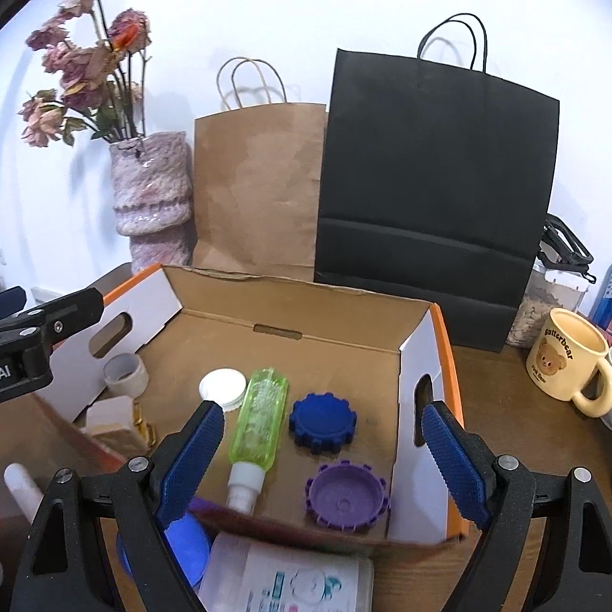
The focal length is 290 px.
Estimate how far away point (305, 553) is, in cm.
11.3
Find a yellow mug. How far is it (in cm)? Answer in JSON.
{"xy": [569, 351], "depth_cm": 23.1}
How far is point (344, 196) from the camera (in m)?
0.28
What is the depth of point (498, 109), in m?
0.20
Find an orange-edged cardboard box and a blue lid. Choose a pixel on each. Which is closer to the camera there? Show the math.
Orange-edged cardboard box: pixel (379, 351), depth ~ 31.4 cm
Blue lid: pixel (321, 421), depth ~ 21.3 cm
Compare the depths: 21.3 < 31.4
Closer: blue lid
